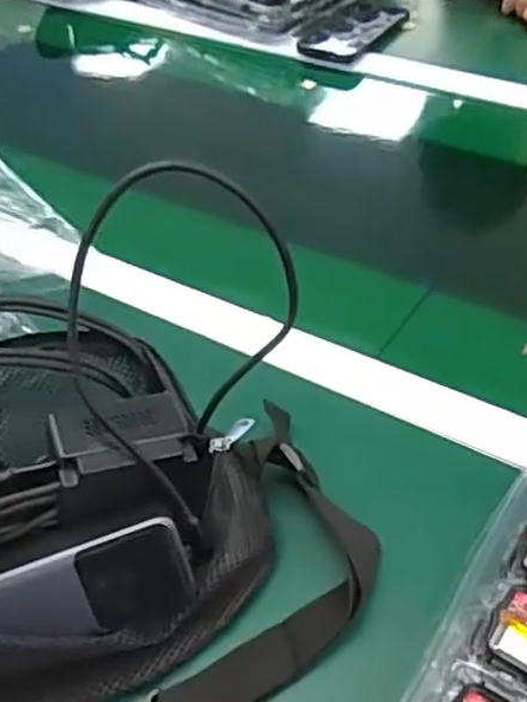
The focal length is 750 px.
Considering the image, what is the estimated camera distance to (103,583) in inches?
30.25

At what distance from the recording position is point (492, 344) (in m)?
0.57

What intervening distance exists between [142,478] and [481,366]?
28.0 centimetres

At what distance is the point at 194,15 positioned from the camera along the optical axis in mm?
1036

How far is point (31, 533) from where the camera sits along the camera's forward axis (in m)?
0.45

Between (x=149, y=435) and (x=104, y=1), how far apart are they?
2.883 feet

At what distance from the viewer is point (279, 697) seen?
39.3 cm

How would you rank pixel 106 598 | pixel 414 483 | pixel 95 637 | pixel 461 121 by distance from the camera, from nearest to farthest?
pixel 95 637 < pixel 414 483 < pixel 106 598 < pixel 461 121

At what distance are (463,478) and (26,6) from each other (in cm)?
116.5

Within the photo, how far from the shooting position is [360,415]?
0.52 m

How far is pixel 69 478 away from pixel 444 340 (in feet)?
1.00

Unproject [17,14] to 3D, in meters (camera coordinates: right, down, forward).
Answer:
(-0.395, -0.535, 1.323)

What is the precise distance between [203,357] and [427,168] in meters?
0.85

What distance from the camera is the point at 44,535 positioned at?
447 millimetres

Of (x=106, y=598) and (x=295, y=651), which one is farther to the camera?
(x=106, y=598)

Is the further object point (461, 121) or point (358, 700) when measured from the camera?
point (461, 121)

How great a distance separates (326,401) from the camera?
1.730 feet

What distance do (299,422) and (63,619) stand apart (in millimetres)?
206

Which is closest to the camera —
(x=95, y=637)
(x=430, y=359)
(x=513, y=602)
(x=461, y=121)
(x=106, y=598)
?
(x=513, y=602)

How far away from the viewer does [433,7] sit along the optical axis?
3.599 ft

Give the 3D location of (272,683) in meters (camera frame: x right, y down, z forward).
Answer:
(0.005, 0.184, 0.397)

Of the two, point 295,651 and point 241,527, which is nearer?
point 295,651

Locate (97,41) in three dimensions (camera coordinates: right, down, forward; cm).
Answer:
(-23.6, -43.8, 116.5)
